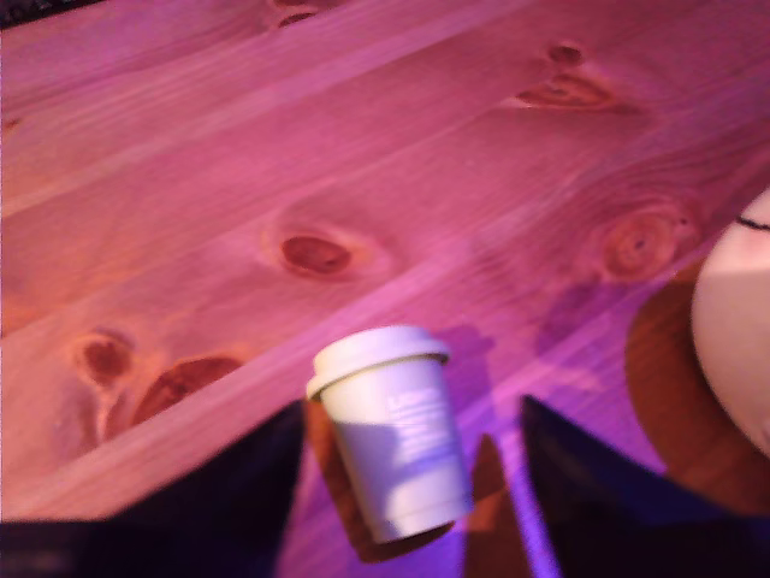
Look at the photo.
<question>How wide must the gripper open to fit around the cup near (378, 384) (inches)? Number only.</question>
<answer>1.0</answer>
<question>Measure longest side of the cup near (378, 384). In inches, please. Number only.</question>
<answer>1.7</answer>
<question>Range to the cup near (378, 384) (inches)? Number only.</question>
<answer>4.6</answer>
